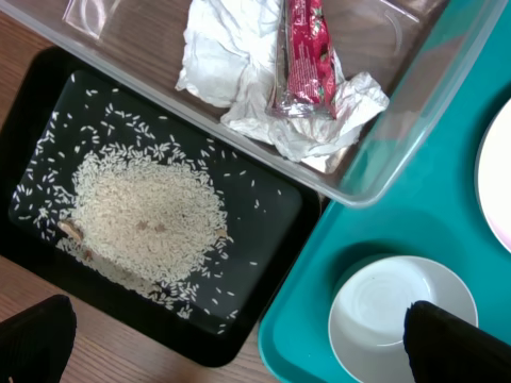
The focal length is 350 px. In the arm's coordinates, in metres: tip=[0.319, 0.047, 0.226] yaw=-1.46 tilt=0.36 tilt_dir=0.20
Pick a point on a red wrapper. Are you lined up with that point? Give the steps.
Red wrapper: pixel (302, 97)
Where the gripper would land: (249, 205)
Error right in the picture ~ 0.039 m
Error up in the picture ~ 0.089 m
Picture right, in the arm's axes = (cos(yaw), sin(yaw)) = (cos(-1.46), sin(-1.46)) = (0.111, -0.994)
Picture up, in the arm's axes = (-sin(yaw), cos(yaw)) = (0.994, 0.111)
Move = error right * picture right + error up * picture up = 0.039 * (0.111, -0.994) + 0.089 * (0.994, 0.111) = (0.093, -0.029) m
Goal = tip + move = (0.319, 0.047) + (0.093, -0.029) = (0.412, 0.018) m
Distance to move = sqrt(0.093**2 + (-0.029)**2) = 0.097 m
Lined up (within 0.02 m)? 0.097 >= 0.02, so no
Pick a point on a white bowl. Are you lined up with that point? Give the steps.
White bowl: pixel (402, 280)
Where the gripper would land: (249, 205)
Error right in the picture ~ 0.144 m
Error up in the picture ~ -0.067 m
Picture right, in the arm's axes = (cos(yaw), sin(yaw)) = (cos(-1.46), sin(-1.46)) = (0.111, -0.994)
Picture up, in the arm's axes = (-sin(yaw), cos(yaw)) = (0.994, 0.111)
Move = error right * picture right + error up * picture up = 0.144 * (0.111, -0.994) + (-0.067) * (0.994, 0.111) = (-0.051, -0.151) m
Goal = tip + move = (0.319, 0.047) + (-0.051, -0.151) = (0.268, -0.104) m
Distance to move = sqrt((-0.051)**2 + (-0.151)**2) = 0.159 m
Lined up (within 0.02 m)? 0.159 >= 0.02, so no
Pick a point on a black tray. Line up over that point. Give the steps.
Black tray: pixel (211, 349)
Where the gripper would land: (249, 205)
Error right in the picture ~ -0.034 m
Error up in the picture ~ -0.138 m
Picture right, in the arm's axes = (cos(yaw), sin(yaw)) = (cos(-1.46), sin(-1.46)) = (0.111, -0.994)
Picture up, in the arm's axes = (-sin(yaw), cos(yaw)) = (0.994, 0.111)
Move = error right * picture right + error up * picture up = -0.034 * (0.111, -0.994) + (-0.138) * (0.994, 0.111) = (-0.141, 0.018) m
Goal = tip + move = (0.319, 0.047) + (-0.141, 0.018) = (0.178, 0.065) m
Distance to move = sqrt((-0.141)**2 + 0.018**2) = 0.142 m
Lined up before the move (within 0.02 m)? 0.142 >= 0.02, so no
